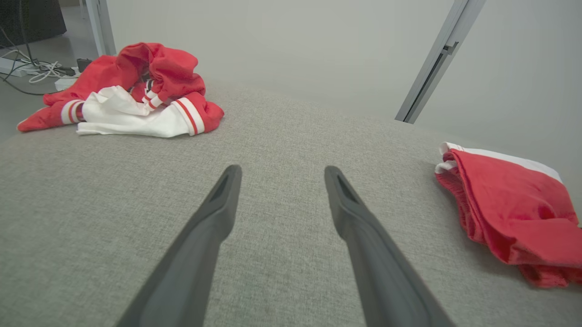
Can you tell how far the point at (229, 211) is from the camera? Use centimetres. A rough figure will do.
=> Looks like 8 cm.
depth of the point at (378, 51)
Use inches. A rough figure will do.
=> Approximately 25 in.
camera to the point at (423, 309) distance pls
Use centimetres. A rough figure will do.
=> It's 5 cm away.
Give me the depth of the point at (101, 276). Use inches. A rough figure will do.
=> Roughly 5 in from the viewpoint.
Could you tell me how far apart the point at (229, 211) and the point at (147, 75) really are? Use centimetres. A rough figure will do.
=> ~28 cm
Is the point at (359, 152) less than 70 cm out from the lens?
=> yes
